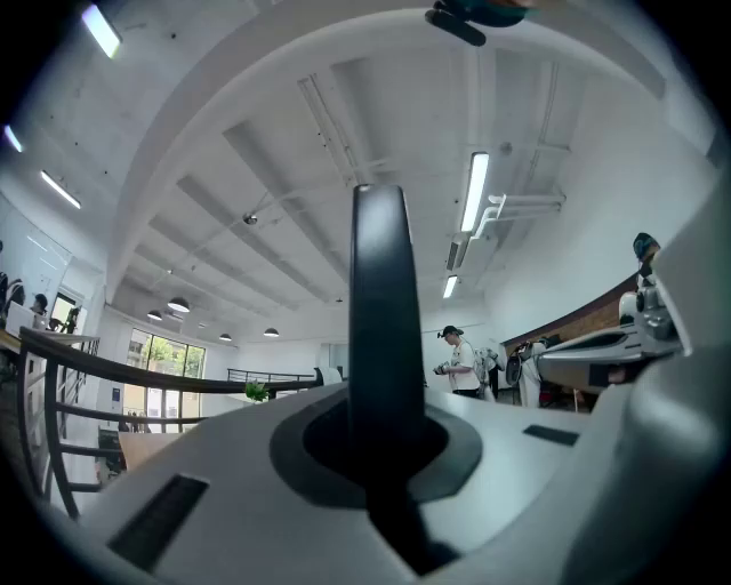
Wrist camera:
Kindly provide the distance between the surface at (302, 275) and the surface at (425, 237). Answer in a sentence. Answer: My estimate is 3.2 m.
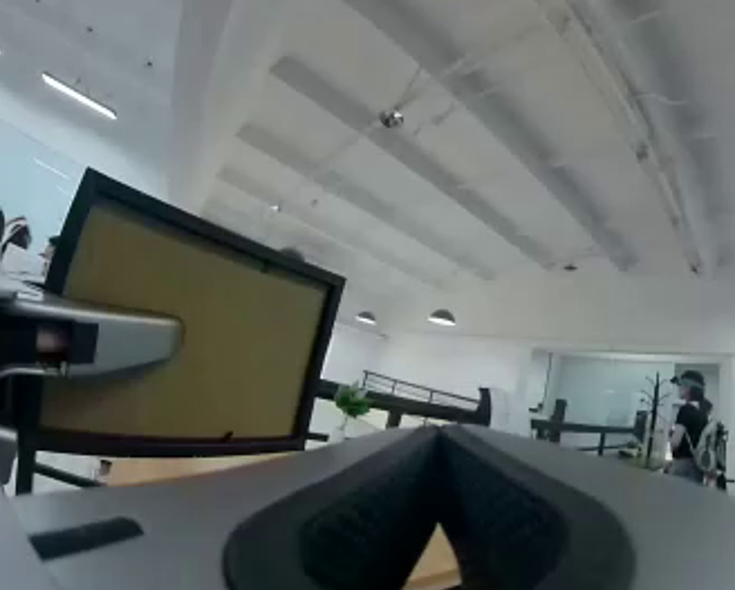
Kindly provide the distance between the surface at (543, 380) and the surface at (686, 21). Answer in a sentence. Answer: My estimate is 5.2 m.
